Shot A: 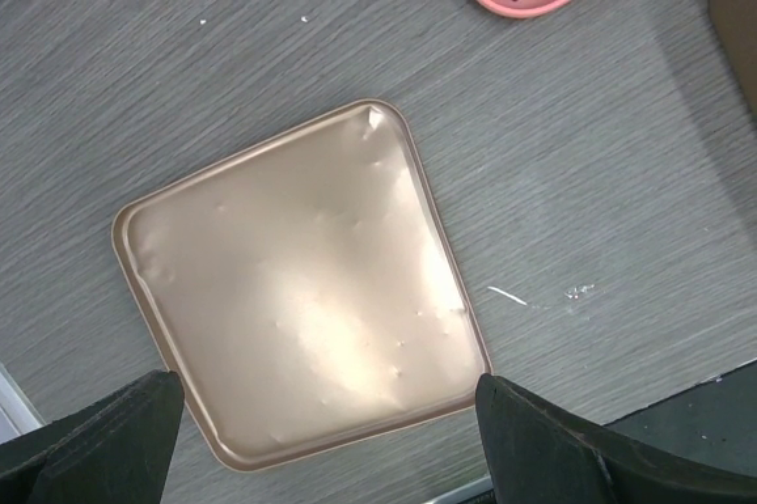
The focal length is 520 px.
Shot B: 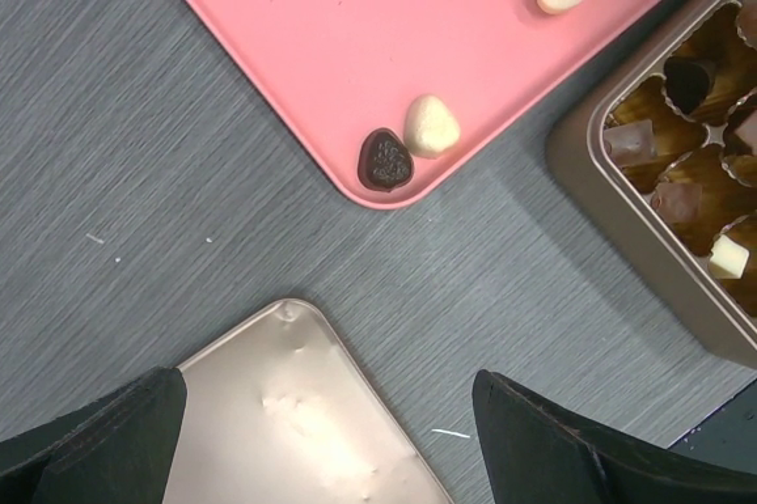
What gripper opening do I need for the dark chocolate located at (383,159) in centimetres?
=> Roughly 2.8 cm.
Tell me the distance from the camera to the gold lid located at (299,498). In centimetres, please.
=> Roughly 32.5 cm.
